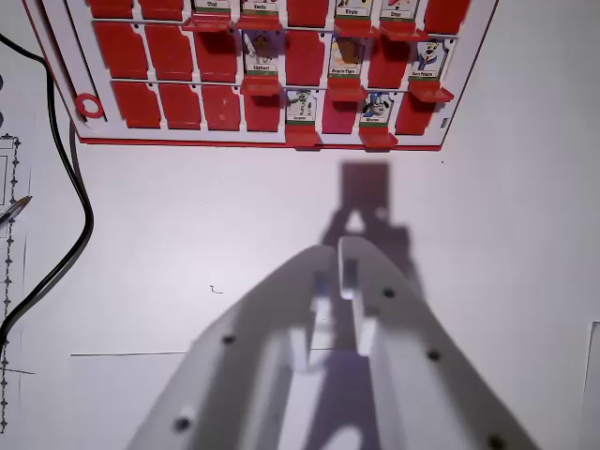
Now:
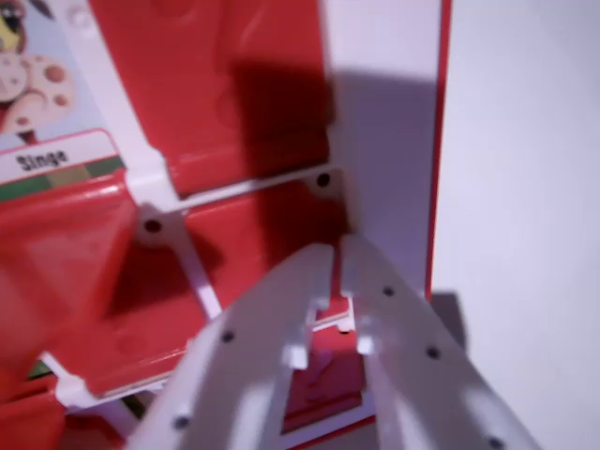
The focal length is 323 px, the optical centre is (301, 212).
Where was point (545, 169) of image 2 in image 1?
[518, 88]
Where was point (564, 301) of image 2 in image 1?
[502, 139]
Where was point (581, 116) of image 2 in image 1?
[545, 72]
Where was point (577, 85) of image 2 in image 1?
[550, 58]
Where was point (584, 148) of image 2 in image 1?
[539, 86]
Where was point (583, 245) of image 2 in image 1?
[520, 122]
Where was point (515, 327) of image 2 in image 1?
[479, 141]
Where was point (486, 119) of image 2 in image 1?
[502, 59]
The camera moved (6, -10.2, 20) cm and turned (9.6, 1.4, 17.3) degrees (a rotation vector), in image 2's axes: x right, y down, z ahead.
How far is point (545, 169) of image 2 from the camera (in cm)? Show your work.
Match in image 1: (518, 88)
Lens distortion: small
Without the rotation = (518, 88) rotated by (-9.6, -1.4, -17.3) degrees = (459, 95)
Parallax in x = 459 - 545 = -86 px
Pixels from centre = 459 - 301 = 158 px
Depth = (focal length * move right - pixels from centre * move ahead) / parallax = (323 * 6 - 158 * 20) / (-86) = (1938 - 3160) / (-86) = -1222 / (-86) = 14.2 cm
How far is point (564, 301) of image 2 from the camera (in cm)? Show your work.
Match in image 1: (502, 139)
Lens distortion: small
Without the rotation = (502, 139) rotated by (-9.6, -1.4, -17.3) degrees = (463, 142)
Parallax in y = 142 - 301 = -159 px
Pixels from centre = 142 - 212 = -70 px
Depth = (focal length * move down - pixels from centre * move ahead) / parallax = (323 * (-10.2) - (-70) * 20) / (-159) = (-3294.6 - (-1400)) / (-159) = -1894.6 / (-159) = 11.9 cm
